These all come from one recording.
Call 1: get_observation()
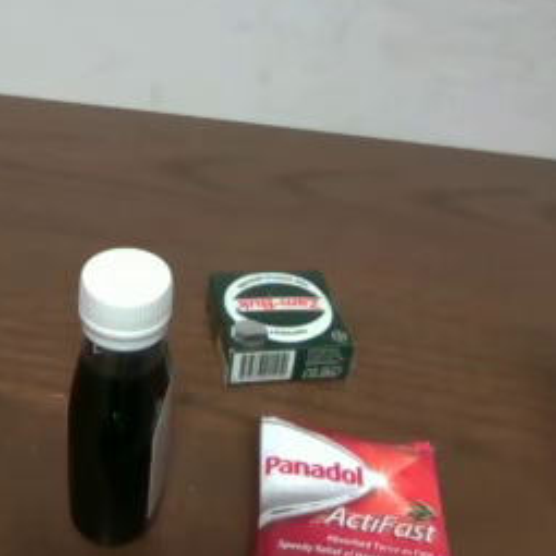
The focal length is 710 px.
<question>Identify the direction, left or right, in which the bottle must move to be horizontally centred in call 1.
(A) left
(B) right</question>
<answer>B</answer>
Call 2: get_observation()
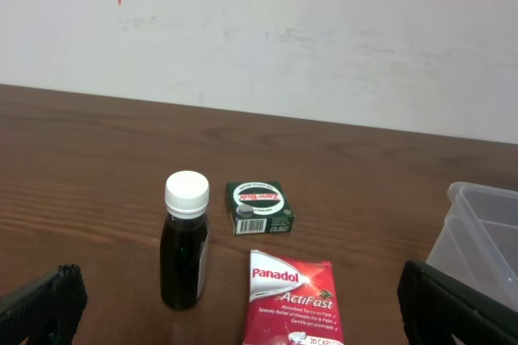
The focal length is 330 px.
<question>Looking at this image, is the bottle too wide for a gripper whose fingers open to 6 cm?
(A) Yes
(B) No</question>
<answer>B</answer>
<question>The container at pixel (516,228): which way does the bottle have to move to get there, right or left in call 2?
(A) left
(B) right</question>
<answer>B</answer>
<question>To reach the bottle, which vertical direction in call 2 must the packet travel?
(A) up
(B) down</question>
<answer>A</answer>
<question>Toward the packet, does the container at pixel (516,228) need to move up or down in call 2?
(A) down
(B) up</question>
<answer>A</answer>
